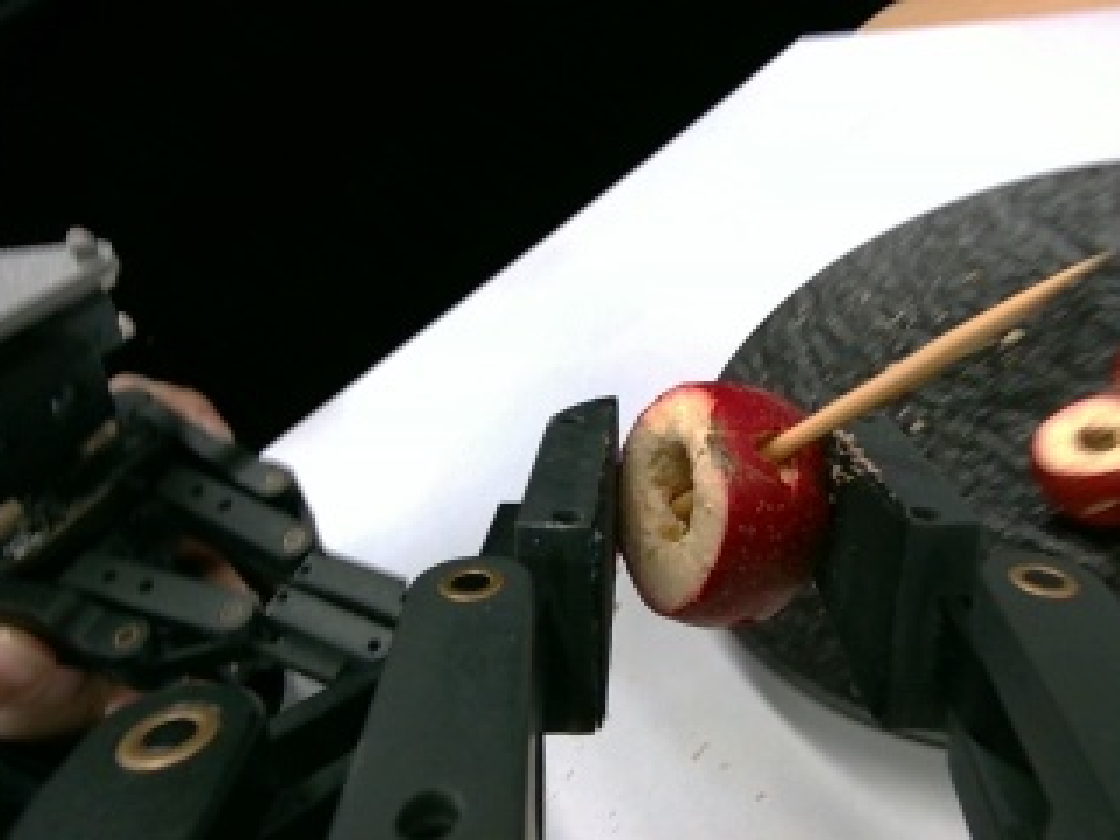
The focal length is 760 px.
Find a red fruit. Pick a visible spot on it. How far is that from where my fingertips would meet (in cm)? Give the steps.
Where the fingertips would meet: pixel (720, 464), depth ≈ 11.2 cm
Red fruit: pixel (726, 512), depth ≈ 8.4 cm
Forward = object depth - fingertip depth = 8.4 - 11.2 = -2.8 cm
Right of the fingertips ≈ -0.2 cm
Down from the fingertips ≈ 0.4 cm
Distance = √(forward² + right² + down²) = √((-2.8)² + (-0.2)² + 0.4²) = 2.8 cm
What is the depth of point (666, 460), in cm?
9.2
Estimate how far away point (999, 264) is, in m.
0.259
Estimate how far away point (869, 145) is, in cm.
40.6
